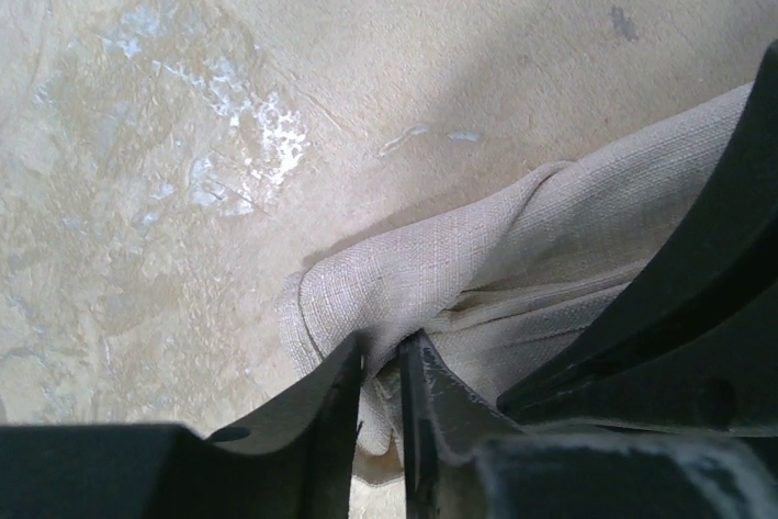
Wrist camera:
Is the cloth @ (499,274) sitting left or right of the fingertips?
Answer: It's right for the cloth.
